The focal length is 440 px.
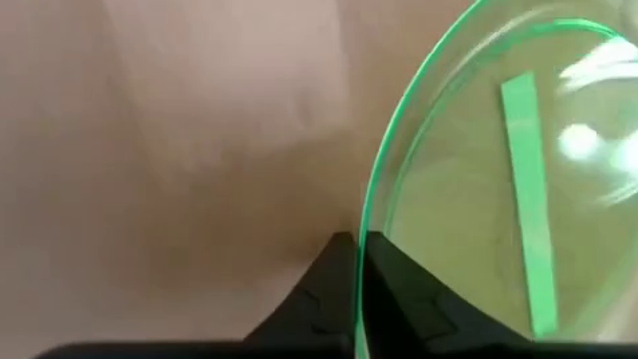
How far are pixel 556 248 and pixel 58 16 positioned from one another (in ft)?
0.497

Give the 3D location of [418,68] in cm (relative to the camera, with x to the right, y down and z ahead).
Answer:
(2.4, -2.7, 10.7)

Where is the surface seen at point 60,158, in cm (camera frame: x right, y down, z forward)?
(-4.8, -0.4, 8.1)

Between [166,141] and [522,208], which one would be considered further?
[522,208]

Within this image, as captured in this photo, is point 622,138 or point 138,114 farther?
point 622,138

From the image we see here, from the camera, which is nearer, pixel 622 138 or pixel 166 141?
pixel 166 141

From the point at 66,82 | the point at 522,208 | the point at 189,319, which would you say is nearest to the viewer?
the point at 66,82

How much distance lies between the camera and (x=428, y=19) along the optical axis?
10.5 centimetres

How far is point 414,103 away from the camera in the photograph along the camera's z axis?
0.109m

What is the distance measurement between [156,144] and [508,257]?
0.358 feet

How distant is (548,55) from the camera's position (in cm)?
12.3

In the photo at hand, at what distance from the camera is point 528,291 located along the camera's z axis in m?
0.145

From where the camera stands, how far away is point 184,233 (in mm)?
94

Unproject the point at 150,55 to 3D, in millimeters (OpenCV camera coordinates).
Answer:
(-32, -24, 83)

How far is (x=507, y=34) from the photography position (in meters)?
0.115

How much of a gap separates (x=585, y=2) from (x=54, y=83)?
0.439ft

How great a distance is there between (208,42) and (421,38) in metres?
0.051

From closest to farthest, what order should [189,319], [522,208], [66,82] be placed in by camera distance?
[66,82] → [189,319] → [522,208]

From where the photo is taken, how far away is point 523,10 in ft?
0.379

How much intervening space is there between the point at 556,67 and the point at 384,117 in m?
0.058

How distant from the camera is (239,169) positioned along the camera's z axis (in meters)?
0.095

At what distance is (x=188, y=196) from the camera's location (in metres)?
0.092

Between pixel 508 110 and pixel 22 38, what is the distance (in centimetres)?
11.4
